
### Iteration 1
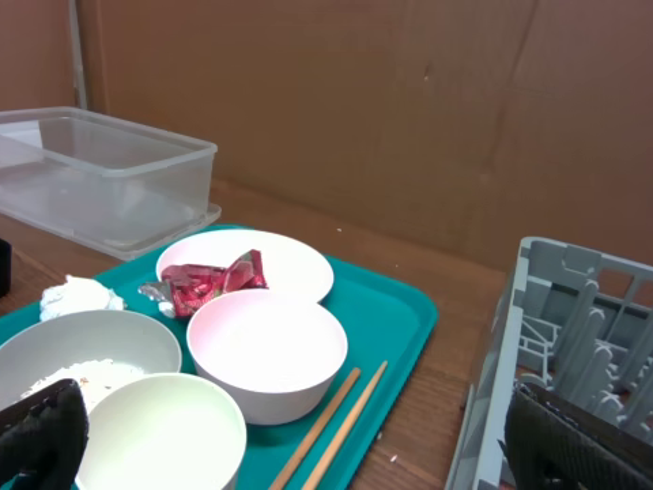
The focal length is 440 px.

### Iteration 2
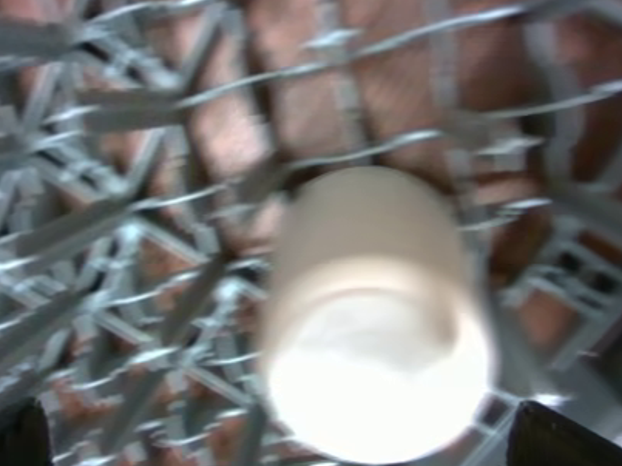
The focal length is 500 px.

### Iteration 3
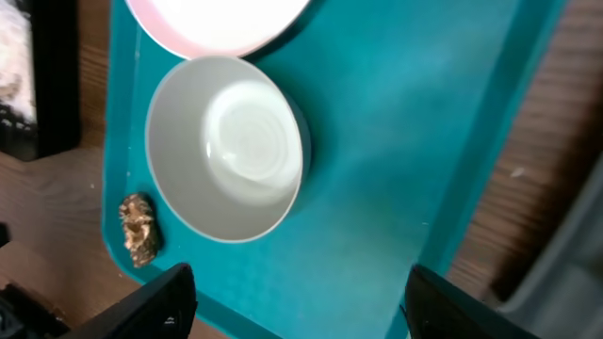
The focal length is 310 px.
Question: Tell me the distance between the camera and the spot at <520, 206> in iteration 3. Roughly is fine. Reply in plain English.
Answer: The depth is 0.18 m.

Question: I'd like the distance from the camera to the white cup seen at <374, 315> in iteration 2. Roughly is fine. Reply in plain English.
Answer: 0.14 m.

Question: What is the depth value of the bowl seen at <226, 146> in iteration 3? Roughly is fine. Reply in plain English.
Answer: About 0.24 m.

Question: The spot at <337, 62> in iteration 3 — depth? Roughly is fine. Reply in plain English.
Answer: Looks like 0.20 m.

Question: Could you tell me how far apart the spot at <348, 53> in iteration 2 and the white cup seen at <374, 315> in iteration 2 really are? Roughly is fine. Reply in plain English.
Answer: Approximately 0.12 m.

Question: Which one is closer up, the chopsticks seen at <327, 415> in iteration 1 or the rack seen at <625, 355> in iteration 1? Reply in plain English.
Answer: The chopsticks are nearer.

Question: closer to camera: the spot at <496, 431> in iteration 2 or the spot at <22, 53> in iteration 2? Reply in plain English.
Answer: The spot at <22, 53> in iteration 2.

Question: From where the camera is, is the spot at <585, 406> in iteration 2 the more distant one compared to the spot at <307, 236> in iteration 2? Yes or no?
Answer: Yes.

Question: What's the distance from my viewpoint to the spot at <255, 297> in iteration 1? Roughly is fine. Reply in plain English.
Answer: 0.38 m, roughly.

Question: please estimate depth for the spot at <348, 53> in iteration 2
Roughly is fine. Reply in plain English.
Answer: That's 0.21 m.

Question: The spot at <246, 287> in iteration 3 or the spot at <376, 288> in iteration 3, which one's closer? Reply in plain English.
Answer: The spot at <376, 288> in iteration 3, by the look of it.

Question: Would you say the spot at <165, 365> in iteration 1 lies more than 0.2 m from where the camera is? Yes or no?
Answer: Yes.

